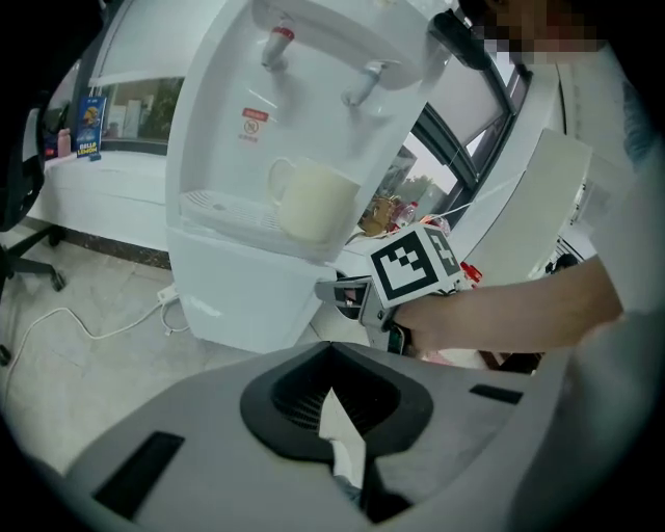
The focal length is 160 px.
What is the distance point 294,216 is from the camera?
17.3 centimetres

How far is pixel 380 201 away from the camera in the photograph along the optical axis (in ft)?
2.14

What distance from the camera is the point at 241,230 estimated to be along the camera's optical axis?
0.605ft

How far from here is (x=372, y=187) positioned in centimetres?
22.6

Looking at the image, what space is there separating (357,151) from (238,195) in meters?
0.19

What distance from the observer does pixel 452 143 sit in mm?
691

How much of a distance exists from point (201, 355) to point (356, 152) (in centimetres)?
63.0

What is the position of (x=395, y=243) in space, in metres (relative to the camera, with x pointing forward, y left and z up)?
(0.145, -0.058, 0.021)

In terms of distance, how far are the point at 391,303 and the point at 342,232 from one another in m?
0.16

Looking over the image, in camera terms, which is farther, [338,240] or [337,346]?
[338,240]

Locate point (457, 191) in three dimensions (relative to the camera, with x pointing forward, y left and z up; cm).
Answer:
(102.7, -101.0, 61.0)

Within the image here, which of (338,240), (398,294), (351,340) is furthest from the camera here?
(351,340)

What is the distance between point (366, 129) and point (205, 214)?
249 millimetres

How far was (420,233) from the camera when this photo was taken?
0.13 meters

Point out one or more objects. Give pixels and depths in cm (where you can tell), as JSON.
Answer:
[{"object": "cream mug", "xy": [311, 203], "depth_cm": 16.0}, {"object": "white water dispenser", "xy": [240, 302]}]

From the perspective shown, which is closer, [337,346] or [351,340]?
[337,346]

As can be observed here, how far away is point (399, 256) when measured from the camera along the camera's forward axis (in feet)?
0.47

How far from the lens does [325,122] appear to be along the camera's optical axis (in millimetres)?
169
